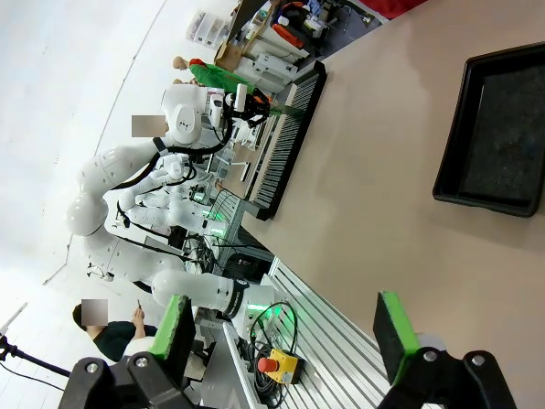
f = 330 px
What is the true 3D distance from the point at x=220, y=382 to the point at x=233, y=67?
494 cm
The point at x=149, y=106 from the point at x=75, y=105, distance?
130 cm
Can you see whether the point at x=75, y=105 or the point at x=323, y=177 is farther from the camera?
the point at x=75, y=105
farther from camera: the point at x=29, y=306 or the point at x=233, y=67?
the point at x=233, y=67
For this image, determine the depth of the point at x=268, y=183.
97 cm
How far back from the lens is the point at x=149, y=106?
509 cm
